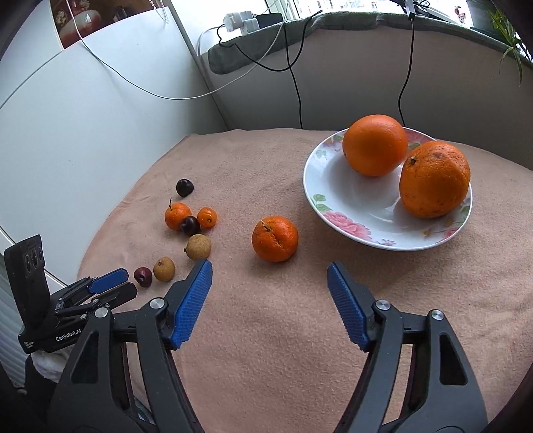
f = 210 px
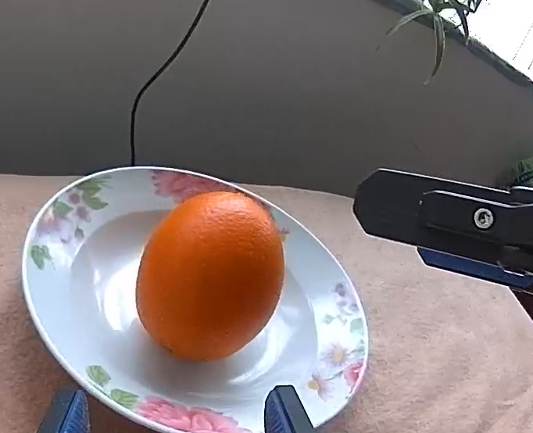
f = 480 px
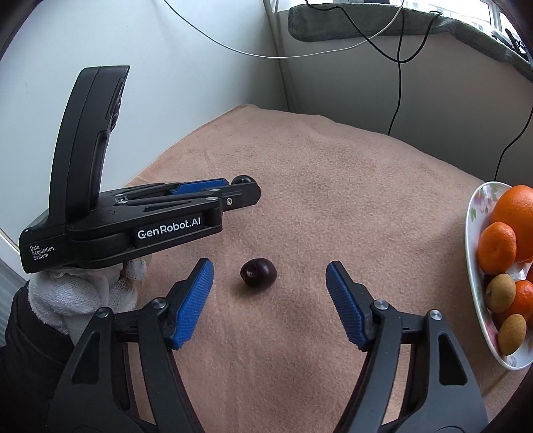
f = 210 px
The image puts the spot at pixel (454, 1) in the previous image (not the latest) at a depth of 39.5 centimetres.
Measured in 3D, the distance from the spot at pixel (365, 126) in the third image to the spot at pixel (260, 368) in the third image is 42.7 centimetres.
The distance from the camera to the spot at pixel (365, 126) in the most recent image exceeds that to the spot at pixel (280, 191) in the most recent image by 16.0 centimetres.
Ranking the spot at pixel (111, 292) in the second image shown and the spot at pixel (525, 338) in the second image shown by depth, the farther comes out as the spot at pixel (525, 338) in the second image shown.
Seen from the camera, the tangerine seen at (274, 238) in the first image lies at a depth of 16.8 centimetres.
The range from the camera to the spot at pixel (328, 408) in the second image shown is 19.8 centimetres.
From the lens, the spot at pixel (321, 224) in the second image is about 38.4 centimetres away.
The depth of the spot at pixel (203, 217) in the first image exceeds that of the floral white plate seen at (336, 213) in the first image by 6.3 centimetres.
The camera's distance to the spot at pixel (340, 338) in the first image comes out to 11.9 centimetres.
